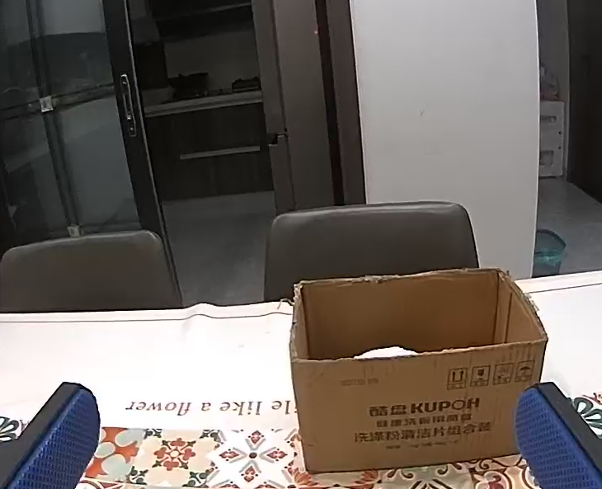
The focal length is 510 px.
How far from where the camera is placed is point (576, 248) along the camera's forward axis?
2.442 meters

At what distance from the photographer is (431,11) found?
4.511ft

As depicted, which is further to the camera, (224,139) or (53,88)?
(224,139)

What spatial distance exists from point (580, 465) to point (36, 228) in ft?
6.907

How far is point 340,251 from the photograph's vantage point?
0.886 metres

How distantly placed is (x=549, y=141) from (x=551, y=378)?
340.0 centimetres

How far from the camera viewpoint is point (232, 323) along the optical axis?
30.90 inches

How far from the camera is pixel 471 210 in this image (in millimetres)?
1613

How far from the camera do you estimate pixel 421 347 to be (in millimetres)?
580

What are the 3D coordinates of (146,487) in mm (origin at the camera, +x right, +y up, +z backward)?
(-167, -261, -483)

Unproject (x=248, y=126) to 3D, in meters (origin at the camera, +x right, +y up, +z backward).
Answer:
(-0.367, 0.824, -3.471)

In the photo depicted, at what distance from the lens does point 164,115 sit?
11.312 ft

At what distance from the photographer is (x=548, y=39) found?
131.86 inches

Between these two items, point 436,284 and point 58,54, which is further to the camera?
point 58,54

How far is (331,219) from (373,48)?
0.787 m

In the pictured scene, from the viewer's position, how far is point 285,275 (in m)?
0.893

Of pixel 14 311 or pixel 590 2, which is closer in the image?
pixel 14 311

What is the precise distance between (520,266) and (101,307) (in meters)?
1.397

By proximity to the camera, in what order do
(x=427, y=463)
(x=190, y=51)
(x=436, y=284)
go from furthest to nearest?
(x=190, y=51)
(x=436, y=284)
(x=427, y=463)

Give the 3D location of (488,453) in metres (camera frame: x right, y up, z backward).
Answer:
(0.192, -0.216, -0.465)

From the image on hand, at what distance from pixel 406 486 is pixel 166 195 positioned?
3.444 meters

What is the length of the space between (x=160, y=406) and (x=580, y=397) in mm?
524

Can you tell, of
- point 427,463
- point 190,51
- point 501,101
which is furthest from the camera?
point 190,51
